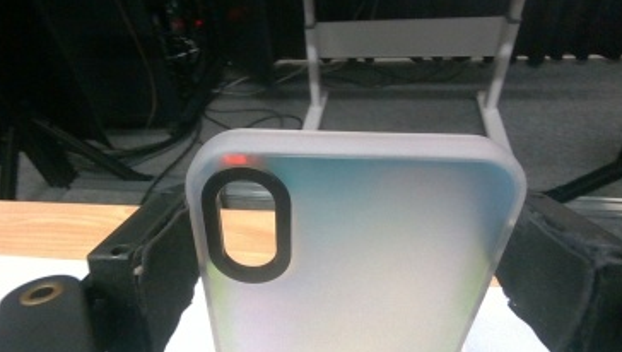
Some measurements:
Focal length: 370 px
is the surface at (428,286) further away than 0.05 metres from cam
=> Yep.
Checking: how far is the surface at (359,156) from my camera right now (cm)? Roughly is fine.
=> Approx. 7 centimetres.
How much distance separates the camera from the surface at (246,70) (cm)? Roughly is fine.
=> Approx. 180 centimetres.
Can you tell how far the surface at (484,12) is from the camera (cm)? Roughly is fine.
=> Approx. 170 centimetres.
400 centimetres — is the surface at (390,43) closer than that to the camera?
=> Yep.
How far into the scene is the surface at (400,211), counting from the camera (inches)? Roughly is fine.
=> Approx. 3 inches.
